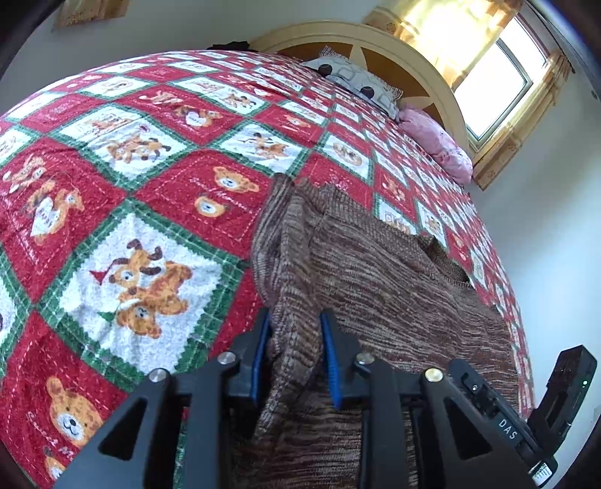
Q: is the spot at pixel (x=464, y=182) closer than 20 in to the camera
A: No.
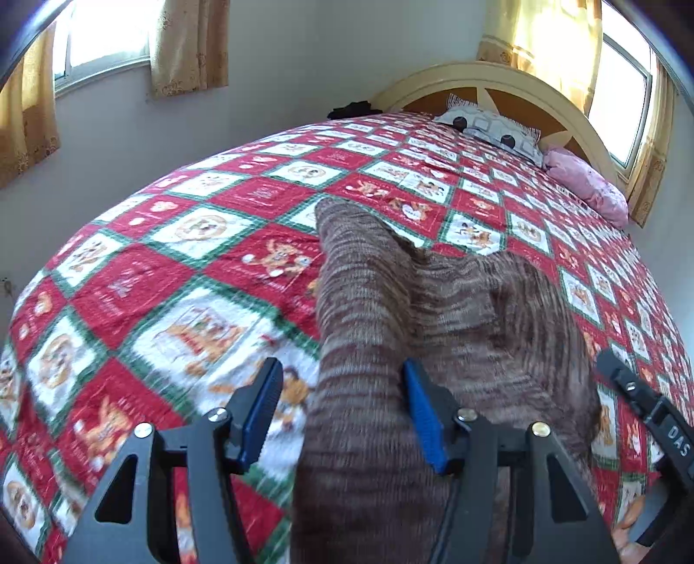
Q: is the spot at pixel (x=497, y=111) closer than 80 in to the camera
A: Yes.
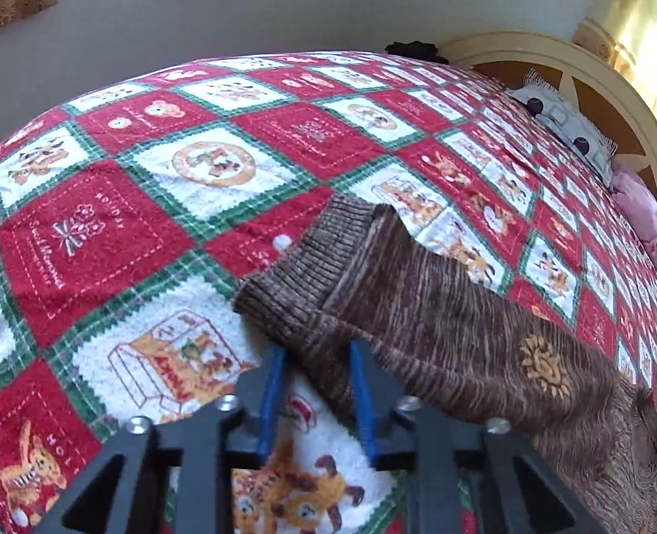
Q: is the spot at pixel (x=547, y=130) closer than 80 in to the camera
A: Yes.
